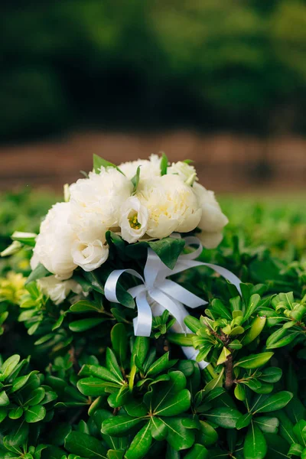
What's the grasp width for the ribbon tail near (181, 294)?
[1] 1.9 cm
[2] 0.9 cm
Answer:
[1] 1.9 cm
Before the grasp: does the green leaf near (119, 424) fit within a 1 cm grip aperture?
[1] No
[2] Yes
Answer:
[1] No
